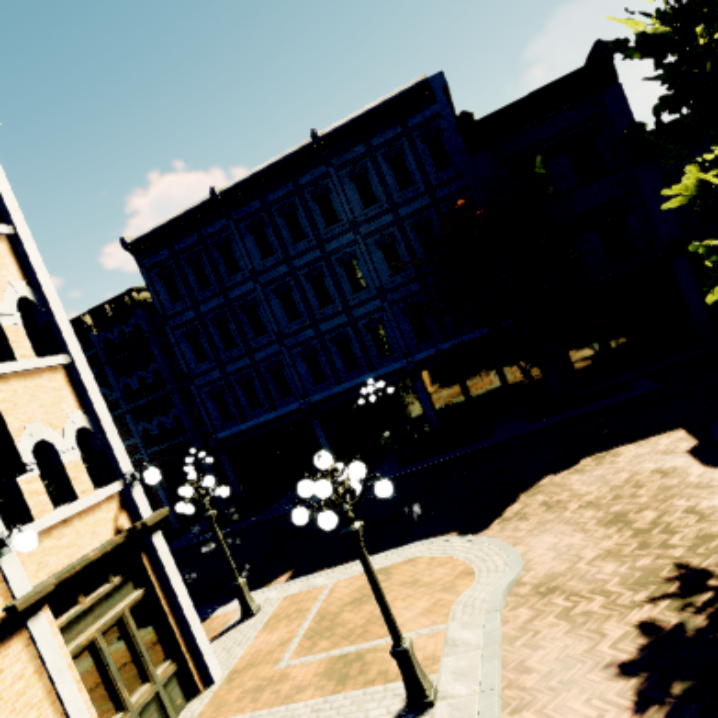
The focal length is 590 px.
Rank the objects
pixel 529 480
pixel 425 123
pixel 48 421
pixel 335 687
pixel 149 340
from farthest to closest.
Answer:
pixel 149 340, pixel 425 123, pixel 529 480, pixel 48 421, pixel 335 687

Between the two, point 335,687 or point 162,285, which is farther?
point 162,285

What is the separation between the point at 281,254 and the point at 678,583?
2050cm

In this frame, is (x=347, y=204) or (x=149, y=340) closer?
(x=347, y=204)

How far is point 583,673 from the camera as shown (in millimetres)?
7394

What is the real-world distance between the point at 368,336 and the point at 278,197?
710 cm

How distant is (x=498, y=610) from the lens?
30.8 ft

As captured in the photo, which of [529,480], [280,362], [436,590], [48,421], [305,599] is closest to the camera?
[48,421]

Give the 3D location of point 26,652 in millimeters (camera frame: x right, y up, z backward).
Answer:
(-4536, -4003, -7570)

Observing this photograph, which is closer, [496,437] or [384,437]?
[496,437]

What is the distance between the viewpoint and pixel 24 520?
28.4 ft

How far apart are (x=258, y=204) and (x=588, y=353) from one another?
1498cm

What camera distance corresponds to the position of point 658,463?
13.4 metres

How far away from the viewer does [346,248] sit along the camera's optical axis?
988 inches

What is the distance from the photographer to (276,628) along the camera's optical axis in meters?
12.1

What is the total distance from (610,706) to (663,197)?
64.1ft

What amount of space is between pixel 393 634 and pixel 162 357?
78.2 feet

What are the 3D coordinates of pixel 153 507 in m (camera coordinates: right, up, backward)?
(-10.93, -7.91, -30.19)

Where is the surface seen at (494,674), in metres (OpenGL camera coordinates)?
(1.82, -4.28, -7.76)

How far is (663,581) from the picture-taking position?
8.75m

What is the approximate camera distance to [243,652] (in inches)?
454

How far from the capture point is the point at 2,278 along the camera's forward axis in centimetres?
997

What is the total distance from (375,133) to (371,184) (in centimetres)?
195
